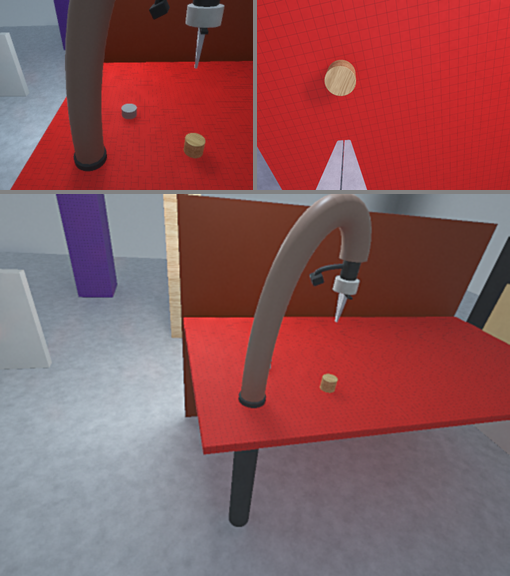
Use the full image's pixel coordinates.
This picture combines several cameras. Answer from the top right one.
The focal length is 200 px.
would 40 centimetres of forward travel leave the gripper short of the cylinder at (340, 78)
(yes/no)
no
Estimate how far the cylinder at (340, 78) sits to the left or right of the gripper tips. Reply in plain English.
1.3 centimetres left, more or less.
